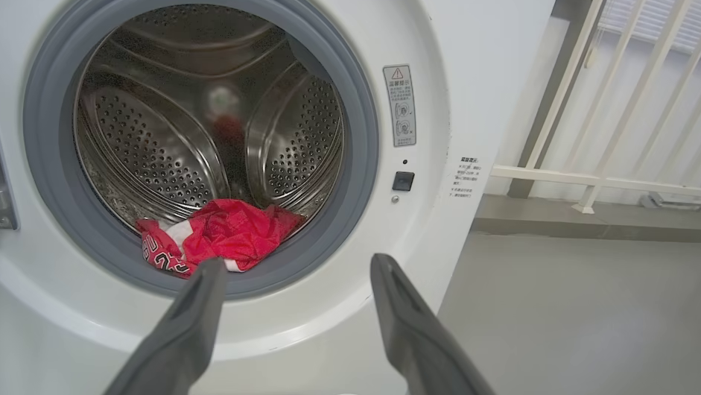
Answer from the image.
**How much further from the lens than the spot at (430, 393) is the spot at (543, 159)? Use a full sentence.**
The spot at (543, 159) sits deeper in the scene than the spot at (430, 393), by 182.2 centimetres.

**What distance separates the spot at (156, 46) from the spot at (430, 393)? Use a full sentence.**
Between the spot at (156, 46) and the spot at (430, 393), the distance is 69.6 centimetres.

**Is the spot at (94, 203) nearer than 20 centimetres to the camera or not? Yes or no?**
no

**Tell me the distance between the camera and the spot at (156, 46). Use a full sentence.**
Seen from the camera, the spot at (156, 46) lies at a depth of 59.7 centimetres.

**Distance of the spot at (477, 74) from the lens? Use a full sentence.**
Relative to the camera, the spot at (477, 74) sits at a depth of 37.6 centimetres.

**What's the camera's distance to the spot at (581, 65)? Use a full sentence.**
The spot at (581, 65) lies at roughly 168.8 centimetres from the camera.

